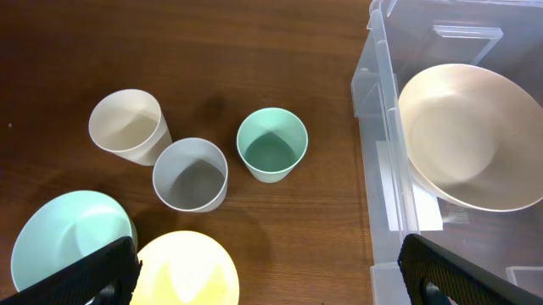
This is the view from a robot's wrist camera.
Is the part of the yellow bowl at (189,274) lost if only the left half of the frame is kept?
No
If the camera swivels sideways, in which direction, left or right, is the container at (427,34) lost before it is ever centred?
Left
